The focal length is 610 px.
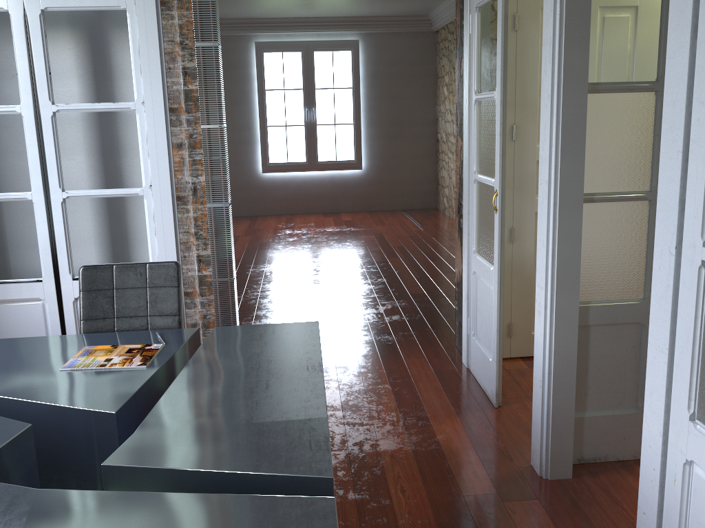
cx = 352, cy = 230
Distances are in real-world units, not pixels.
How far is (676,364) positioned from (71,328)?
284cm

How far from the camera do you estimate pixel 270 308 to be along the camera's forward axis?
4954mm

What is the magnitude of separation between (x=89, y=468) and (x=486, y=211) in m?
2.19

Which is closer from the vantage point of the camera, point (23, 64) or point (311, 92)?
point (23, 64)

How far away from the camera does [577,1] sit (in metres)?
2.19

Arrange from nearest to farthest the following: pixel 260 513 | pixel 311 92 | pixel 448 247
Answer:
pixel 260 513, pixel 448 247, pixel 311 92

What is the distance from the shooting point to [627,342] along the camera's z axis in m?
2.58

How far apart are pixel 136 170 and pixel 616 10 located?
2.54m

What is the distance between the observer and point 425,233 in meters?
7.90

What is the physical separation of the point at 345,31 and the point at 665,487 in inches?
338

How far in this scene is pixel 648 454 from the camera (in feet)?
5.64

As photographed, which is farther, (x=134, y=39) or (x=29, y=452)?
(x=134, y=39)

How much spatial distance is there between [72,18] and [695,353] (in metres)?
3.27

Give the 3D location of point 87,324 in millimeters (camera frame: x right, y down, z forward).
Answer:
(-1126, 401, 2593)

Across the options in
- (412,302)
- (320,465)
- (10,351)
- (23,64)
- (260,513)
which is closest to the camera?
(260,513)

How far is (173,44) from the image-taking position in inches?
118

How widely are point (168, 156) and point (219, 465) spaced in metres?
1.92

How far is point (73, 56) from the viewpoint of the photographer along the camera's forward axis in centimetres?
330

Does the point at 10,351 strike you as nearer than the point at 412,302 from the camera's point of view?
Yes

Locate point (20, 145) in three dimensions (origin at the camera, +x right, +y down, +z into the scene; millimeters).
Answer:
(-1829, -467, 3363)

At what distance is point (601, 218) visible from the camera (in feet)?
8.10

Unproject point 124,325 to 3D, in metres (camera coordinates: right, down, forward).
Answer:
(-0.98, 0.41, 2.61)

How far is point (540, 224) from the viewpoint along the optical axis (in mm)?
2426
